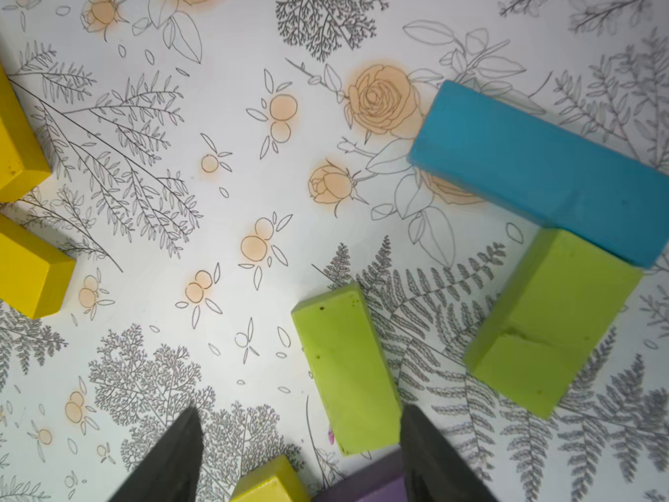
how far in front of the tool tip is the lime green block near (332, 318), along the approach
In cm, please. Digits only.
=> 4.3
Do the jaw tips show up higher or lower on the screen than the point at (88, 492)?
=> higher
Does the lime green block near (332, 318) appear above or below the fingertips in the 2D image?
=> above
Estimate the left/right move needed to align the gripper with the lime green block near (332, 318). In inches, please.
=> 0.5 right
